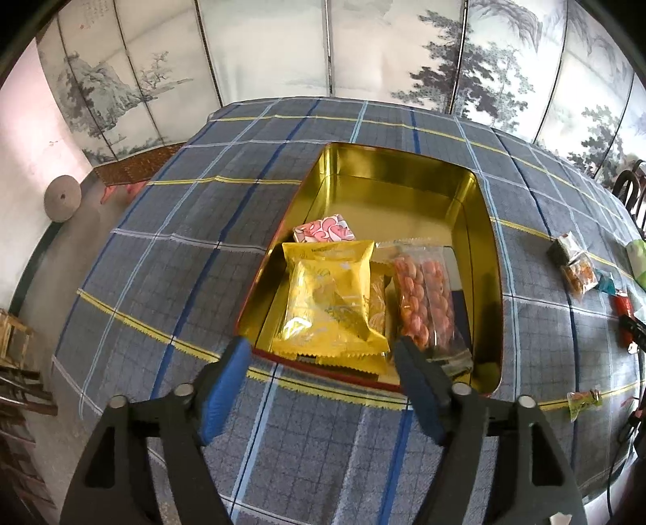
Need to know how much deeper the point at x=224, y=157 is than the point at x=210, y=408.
Relative to the camera, the point at x=224, y=157 is deeper than the point at x=210, y=408 by 27.6 centimeters.
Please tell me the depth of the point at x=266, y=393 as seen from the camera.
Looking through the camera, the point at x=266, y=393 is about 16.7 centimeters away.
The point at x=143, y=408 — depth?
The depth of the point at x=143, y=408 is 6.1 centimeters.
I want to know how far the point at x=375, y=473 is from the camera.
The range from the camera to the point at x=375, y=473 is 13.0 centimeters.
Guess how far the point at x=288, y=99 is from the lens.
The point at x=288, y=99 appears at a camera distance of 47.5 centimeters.
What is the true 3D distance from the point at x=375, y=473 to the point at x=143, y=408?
The real-world distance between the point at x=375, y=473 and the point at x=143, y=408 is approximately 15.3 centimeters.
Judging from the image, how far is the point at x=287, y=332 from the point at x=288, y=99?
The actual distance between the point at x=287, y=332 and the point at x=288, y=99 is close to 55.4 centimeters.
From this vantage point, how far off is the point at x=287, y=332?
Seen from the camera, the point at x=287, y=332 lies at a depth of 15.2 centimeters.
